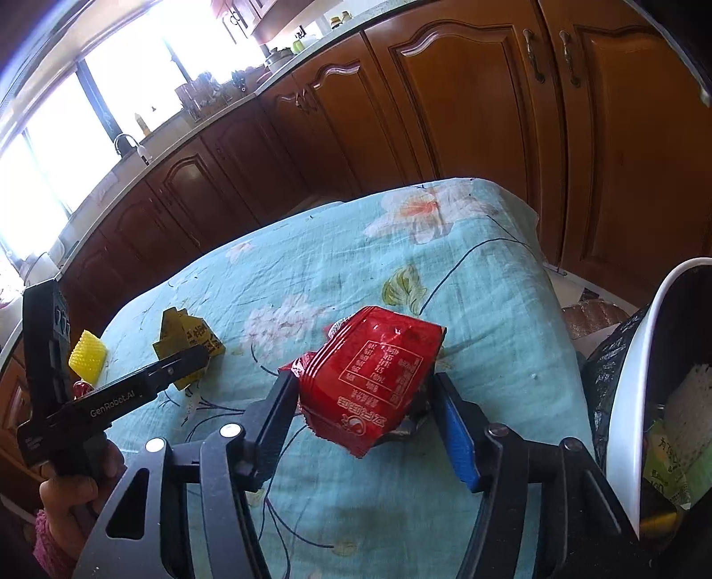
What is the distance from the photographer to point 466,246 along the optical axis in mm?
165

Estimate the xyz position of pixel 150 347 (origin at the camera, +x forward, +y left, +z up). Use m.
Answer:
(0.280, 0.279, -0.054)

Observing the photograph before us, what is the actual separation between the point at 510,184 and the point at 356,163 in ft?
2.092

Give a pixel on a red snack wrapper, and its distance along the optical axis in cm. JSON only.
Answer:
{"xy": [374, 379], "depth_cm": 10.3}

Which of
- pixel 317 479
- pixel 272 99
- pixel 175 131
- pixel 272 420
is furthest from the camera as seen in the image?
pixel 175 131

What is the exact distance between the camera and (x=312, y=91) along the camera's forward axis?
778 mm

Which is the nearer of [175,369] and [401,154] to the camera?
[175,369]

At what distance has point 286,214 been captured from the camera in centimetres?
148.3

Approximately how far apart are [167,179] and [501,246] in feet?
4.862

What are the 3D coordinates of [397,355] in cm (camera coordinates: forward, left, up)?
(10.9, -1.4, -2.0)

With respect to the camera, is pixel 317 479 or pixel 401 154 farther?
pixel 401 154

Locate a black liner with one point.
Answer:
(609, 371)

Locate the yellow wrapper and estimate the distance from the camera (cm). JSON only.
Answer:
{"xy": [187, 338], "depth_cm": 18.2}

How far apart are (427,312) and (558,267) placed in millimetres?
680

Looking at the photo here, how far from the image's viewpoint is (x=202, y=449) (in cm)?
6.2

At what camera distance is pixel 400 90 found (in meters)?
0.553

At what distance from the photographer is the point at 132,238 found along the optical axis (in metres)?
1.008

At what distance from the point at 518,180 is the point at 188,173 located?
140.5cm

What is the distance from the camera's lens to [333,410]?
99mm

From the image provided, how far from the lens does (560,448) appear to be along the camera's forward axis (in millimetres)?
62
